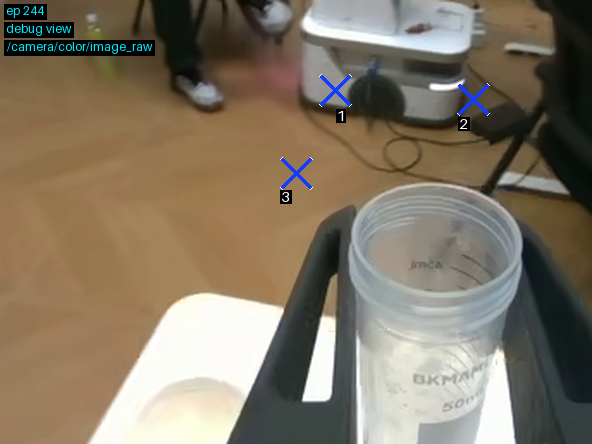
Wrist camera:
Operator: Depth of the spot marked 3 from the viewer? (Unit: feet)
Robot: 5.8ft
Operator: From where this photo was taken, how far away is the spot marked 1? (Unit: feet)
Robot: 6.4ft
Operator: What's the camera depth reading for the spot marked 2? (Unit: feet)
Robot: 6.9ft
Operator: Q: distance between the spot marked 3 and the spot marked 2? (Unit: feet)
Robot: 2.7ft
